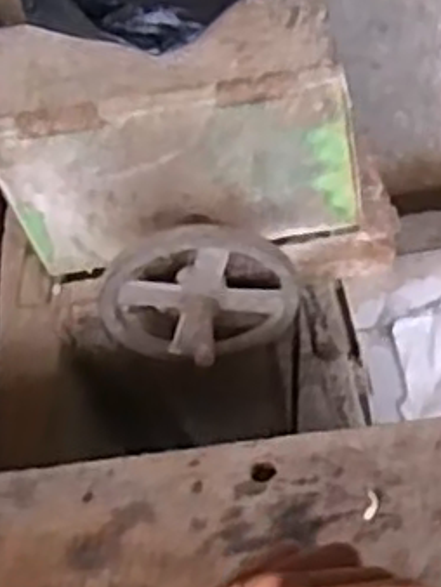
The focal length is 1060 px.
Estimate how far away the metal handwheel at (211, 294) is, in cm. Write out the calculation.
Edge pixels: (97, 295), (300, 294)
Real size: about 20.3 cm
Size in pixels = sqrt((300 - 97)^2 + (295 - 294)^2) = 203 px
Depth = focal length * real size / size in pixels = 1060 * 20.3 / 203 = 106.0 cm
